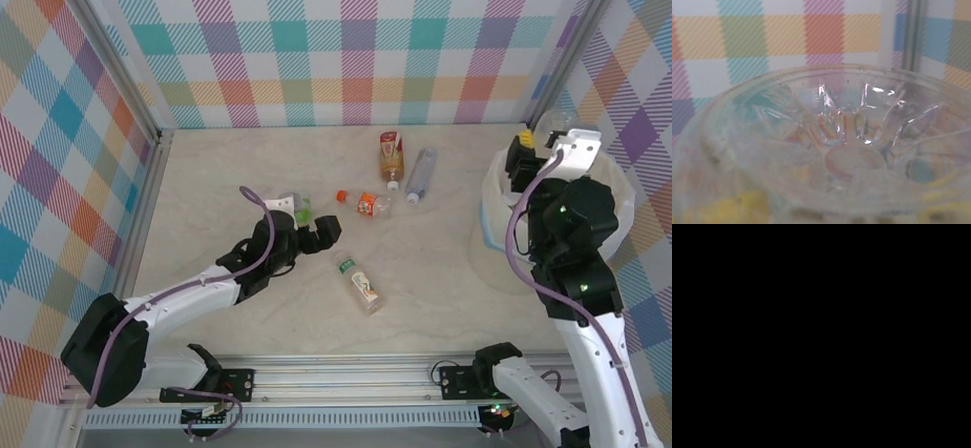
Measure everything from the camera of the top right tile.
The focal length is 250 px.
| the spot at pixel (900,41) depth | 59.4 cm |
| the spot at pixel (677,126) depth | 59.6 cm |
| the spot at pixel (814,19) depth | 54.7 cm |
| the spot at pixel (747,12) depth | 52.2 cm |
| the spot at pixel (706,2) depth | 50.4 cm |
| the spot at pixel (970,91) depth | 42.9 cm |
